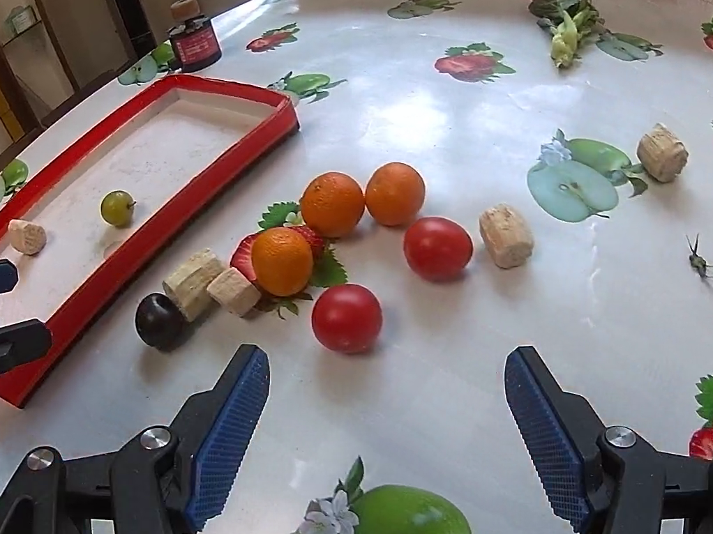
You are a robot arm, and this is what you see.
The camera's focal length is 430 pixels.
[request] Jaw opening for the cherry tomato at (437,246)?
[reply] 3.3 cm
[request] What width must the gripper clear to close on the beige chunk at (506,236)?
[reply] 2.4 cm
[request] Need the closer of the green grape and the dark jar to the camera.
[reply] the green grape
